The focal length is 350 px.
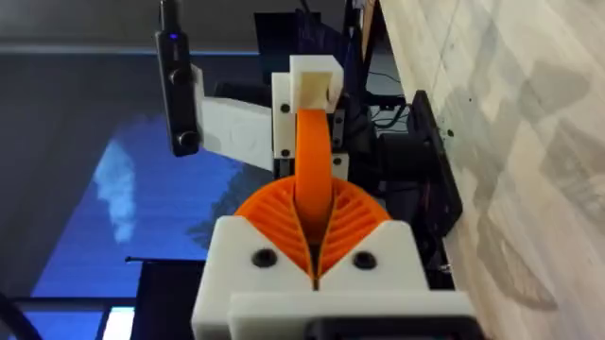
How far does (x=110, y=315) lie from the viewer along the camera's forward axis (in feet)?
7.260

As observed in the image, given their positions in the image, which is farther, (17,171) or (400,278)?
(17,171)

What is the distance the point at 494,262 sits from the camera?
305 mm

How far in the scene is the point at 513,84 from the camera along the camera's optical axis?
0.919ft

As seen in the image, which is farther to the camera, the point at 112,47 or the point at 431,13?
the point at 112,47

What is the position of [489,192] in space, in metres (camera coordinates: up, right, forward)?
(-0.025, 0.167, 0.317)

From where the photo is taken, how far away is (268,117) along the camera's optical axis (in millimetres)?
312

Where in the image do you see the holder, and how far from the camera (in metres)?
[312,80], 0.223 metres

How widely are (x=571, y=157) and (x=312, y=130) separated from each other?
0.169 meters

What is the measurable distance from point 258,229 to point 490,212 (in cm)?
24.4

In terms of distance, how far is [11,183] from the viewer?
261.6 centimetres

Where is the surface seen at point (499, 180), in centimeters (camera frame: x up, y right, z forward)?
(-1.4, 16.7, 29.9)

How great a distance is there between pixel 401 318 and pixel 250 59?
361.7cm

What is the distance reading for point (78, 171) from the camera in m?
2.701

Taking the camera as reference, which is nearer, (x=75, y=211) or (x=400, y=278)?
(x=400, y=278)

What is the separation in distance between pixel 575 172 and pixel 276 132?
209mm

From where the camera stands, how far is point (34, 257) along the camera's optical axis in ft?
7.723

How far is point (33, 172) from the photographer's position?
105.32 inches
